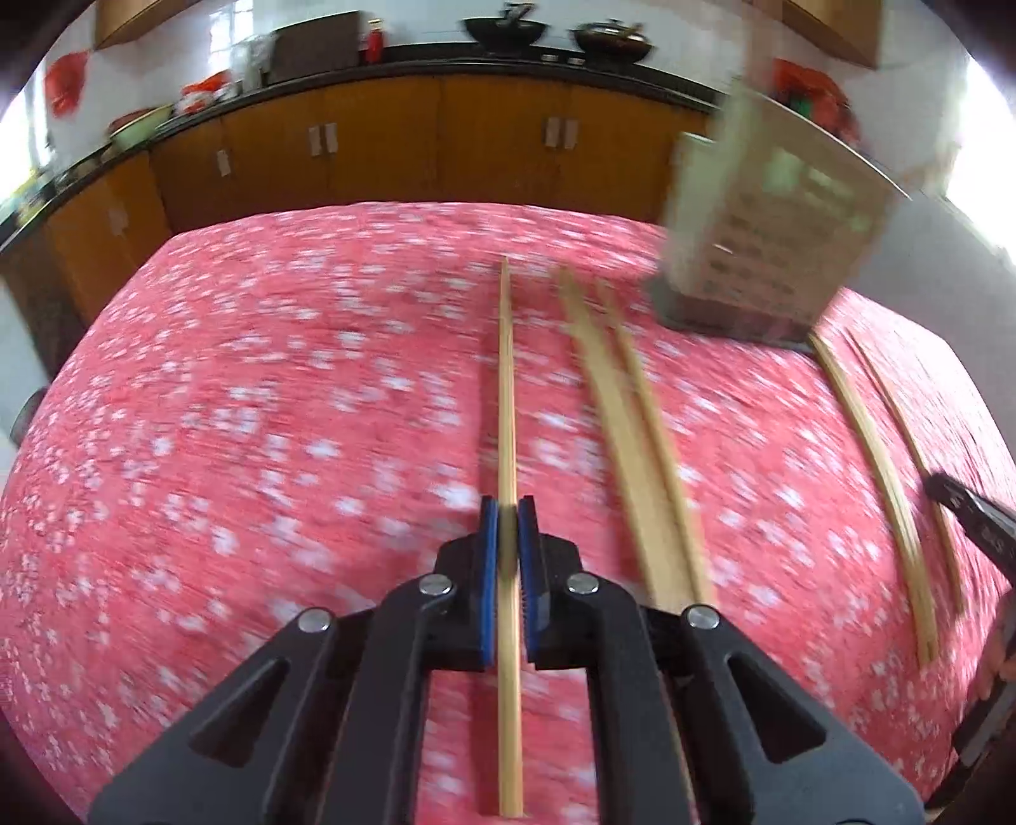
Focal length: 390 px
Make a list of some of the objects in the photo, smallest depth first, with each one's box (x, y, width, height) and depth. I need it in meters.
1. beige box: [660, 84, 246, 254]; 0.145 m
2. wooden cabinet: [222, 89, 110, 125]; 0.925 m
3. wooden cabinet: [323, 77, 118, 127]; 0.951 m
4. wooden cabinet: [438, 76, 132, 130]; 0.999 m
5. wooden cabinet: [554, 86, 152, 135]; 1.060 m

